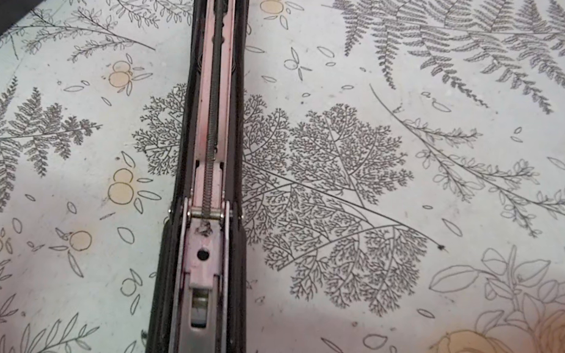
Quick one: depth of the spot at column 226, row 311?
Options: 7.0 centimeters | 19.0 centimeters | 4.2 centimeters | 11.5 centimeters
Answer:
11.5 centimeters
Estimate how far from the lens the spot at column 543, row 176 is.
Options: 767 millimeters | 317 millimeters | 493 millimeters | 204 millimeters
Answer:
204 millimeters
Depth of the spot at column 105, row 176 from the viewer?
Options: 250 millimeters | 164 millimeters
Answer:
164 millimeters
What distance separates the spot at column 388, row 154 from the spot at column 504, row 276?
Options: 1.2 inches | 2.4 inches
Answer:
2.4 inches
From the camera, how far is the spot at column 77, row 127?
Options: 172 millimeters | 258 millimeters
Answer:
172 millimeters
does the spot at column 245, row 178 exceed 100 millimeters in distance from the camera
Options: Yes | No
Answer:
Yes
